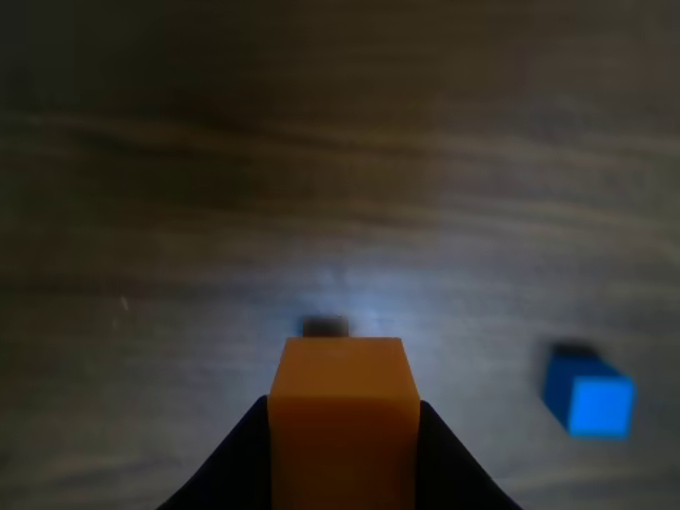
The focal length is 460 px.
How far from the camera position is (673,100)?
20.9 centimetres

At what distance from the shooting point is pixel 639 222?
0.711ft

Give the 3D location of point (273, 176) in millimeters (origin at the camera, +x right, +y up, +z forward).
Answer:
(-30, 35, 209)

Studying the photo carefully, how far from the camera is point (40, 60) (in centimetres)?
19.9

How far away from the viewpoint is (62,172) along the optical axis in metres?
0.21

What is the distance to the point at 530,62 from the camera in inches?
8.06

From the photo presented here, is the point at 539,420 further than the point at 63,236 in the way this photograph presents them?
Yes

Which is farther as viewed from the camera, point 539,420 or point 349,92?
point 539,420

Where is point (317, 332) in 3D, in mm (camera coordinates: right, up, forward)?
(-11, -37, 222)

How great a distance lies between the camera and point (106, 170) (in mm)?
207

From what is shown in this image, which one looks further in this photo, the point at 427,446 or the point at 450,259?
the point at 450,259

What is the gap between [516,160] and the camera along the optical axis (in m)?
0.21

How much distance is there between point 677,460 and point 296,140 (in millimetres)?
253

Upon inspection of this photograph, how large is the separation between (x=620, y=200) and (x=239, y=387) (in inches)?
7.94

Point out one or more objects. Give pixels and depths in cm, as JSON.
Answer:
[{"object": "orange cube", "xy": [337, 415], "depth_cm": 8.1}]

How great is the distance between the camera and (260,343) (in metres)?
0.22

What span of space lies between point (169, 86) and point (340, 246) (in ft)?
0.34

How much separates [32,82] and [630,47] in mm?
265
